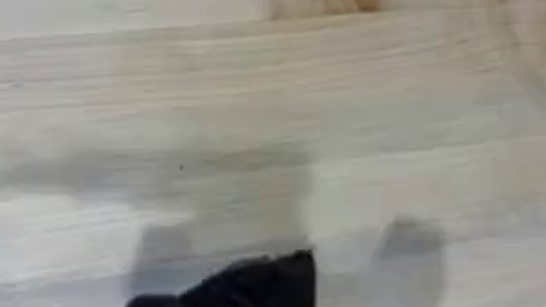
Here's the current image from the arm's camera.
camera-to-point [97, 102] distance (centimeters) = 41.1
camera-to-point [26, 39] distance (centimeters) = 40.7
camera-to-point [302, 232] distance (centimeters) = 42.5
